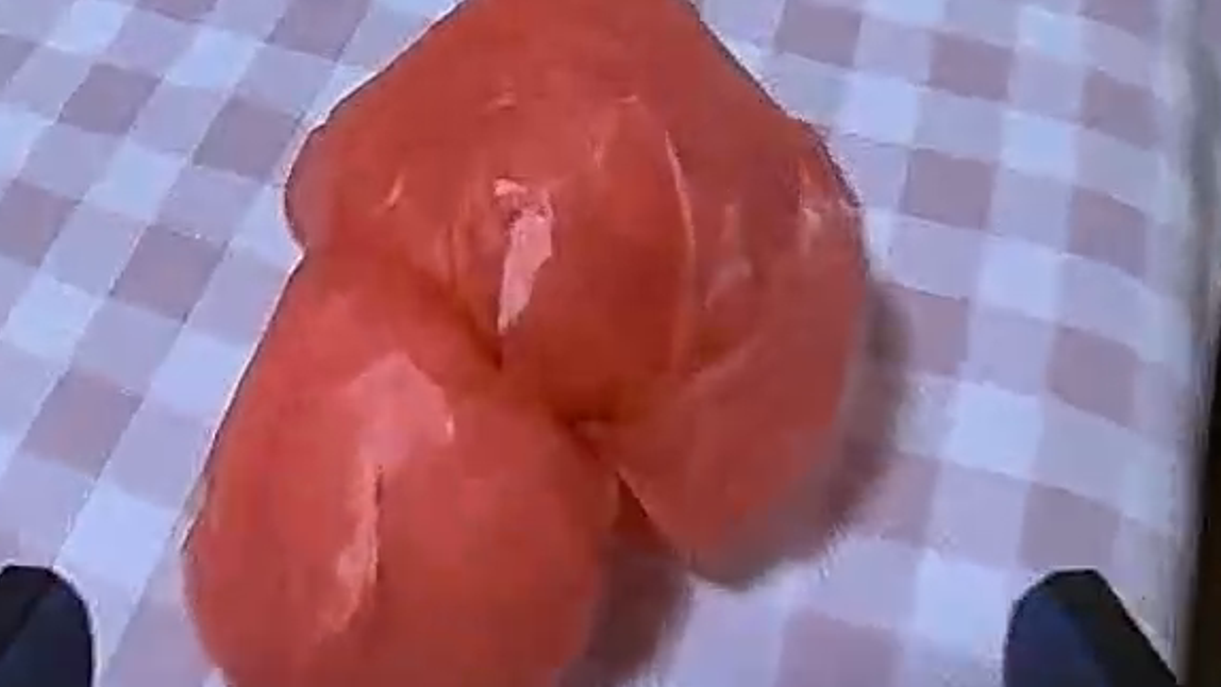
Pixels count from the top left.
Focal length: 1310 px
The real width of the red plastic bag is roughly 10.0 centimeters.
